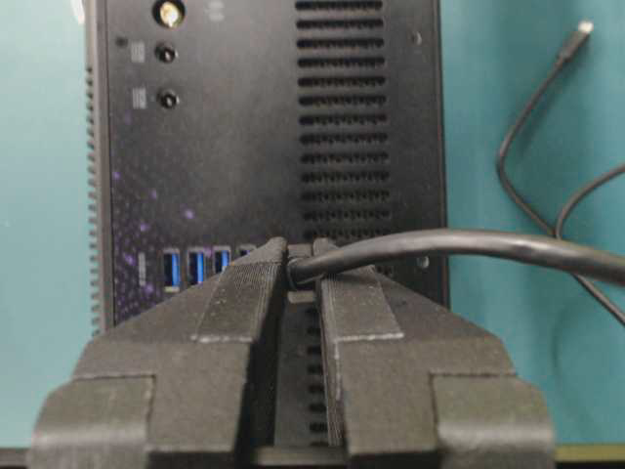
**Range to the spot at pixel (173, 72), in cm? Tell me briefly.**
Approximately 20.3cm.

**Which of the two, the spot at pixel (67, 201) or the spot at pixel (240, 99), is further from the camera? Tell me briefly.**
The spot at pixel (67, 201) is more distant.

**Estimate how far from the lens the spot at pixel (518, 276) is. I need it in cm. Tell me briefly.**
I'd say 39.6cm.

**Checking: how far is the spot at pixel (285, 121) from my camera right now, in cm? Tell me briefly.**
Maybe 20.5cm.

